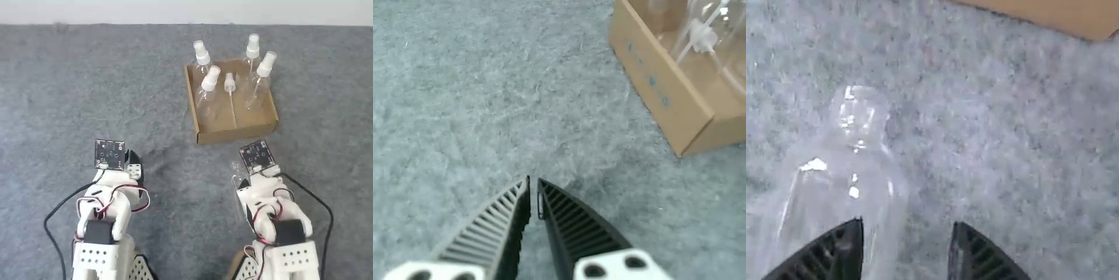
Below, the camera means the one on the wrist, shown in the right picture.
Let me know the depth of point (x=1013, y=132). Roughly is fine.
18cm

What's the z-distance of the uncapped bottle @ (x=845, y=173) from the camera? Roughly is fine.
17cm

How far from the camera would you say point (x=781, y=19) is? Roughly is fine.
17cm

